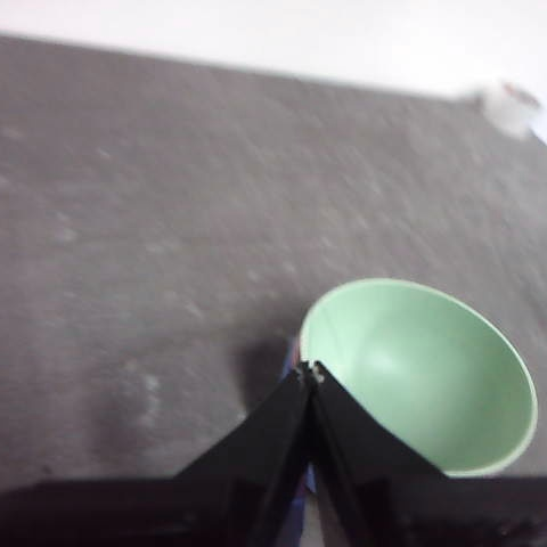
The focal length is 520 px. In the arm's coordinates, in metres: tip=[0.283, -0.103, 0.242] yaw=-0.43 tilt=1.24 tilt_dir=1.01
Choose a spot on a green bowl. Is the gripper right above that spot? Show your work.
Green bowl: pixel (421, 359)
Spot straight below the gripper: below the image
Error right in the image ≈ 0.149 m
Error up in the image ≈ 0.173 m
Image right, in the arm's axes = (cos(yaw), sin(yaw)) = (cos(-0.43), sin(-0.43)) = (0.909, -0.417)
Image up, in the arm's axes = (-sin(yaw), cos(yaw)) = (0.417, 0.909)
Move = error right * image right + error up * image up = 0.149 * (0.909, -0.417) + 0.173 * (0.417, 0.909) = (0.208, 0.095) m
Target = tip + move = (0.283, -0.103) + (0.208, 0.095) = (0.491, -0.008) m
Length of the move = sqrt(0.208^2 + 0.095^2) = 0.229 m
Lined up (within 0.02 m)? 0.229 >= 0.02, so no
